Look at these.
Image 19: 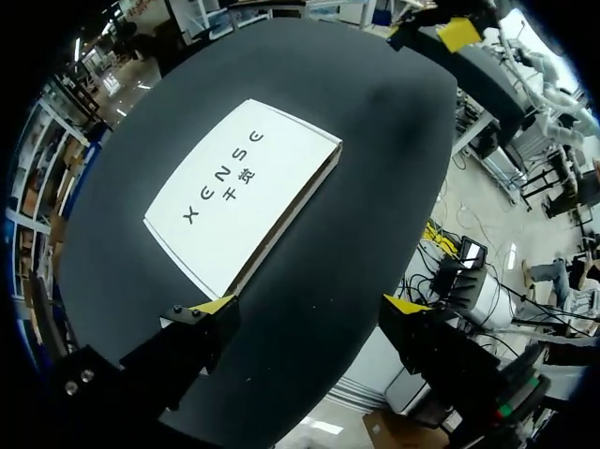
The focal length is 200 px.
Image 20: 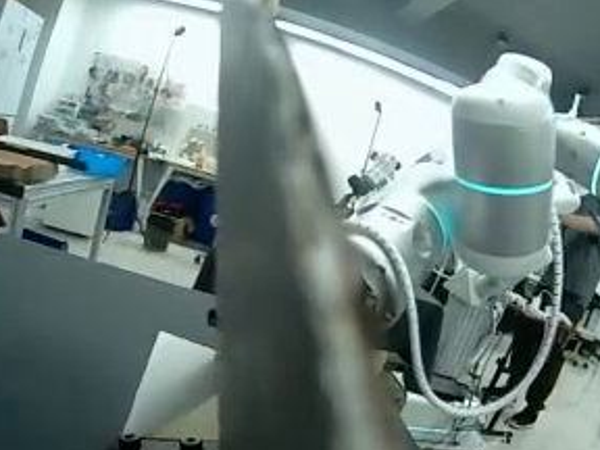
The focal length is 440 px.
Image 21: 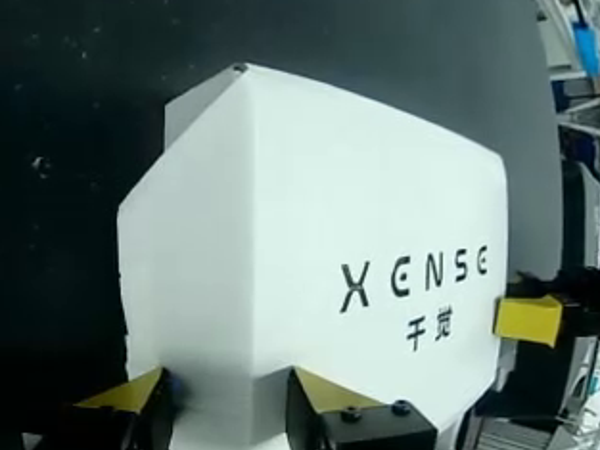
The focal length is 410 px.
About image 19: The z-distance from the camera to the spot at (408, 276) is 85.6 cm.
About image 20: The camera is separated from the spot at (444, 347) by 194.0 cm.
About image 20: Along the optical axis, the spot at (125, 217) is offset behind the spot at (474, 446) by 213.0 cm.
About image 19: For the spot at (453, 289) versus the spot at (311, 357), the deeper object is the spot at (453, 289).
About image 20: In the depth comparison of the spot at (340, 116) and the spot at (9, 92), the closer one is the spot at (9, 92).
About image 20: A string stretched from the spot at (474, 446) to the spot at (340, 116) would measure 364.0 cm.
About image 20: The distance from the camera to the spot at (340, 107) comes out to 463.0 cm.
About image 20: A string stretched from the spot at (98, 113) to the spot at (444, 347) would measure 394.9 cm.
